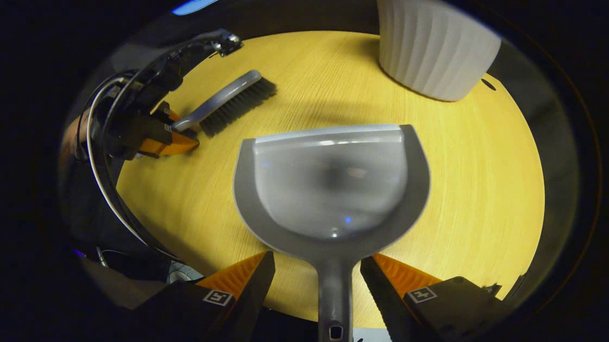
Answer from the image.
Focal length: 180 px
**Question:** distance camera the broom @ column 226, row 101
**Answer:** Around 203 mm.

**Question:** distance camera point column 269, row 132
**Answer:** Around 227 mm.

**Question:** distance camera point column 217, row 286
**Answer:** Around 75 mm.

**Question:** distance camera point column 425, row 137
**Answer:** Around 182 mm.

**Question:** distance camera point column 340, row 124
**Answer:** Around 212 mm.

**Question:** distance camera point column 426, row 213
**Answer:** Around 150 mm.

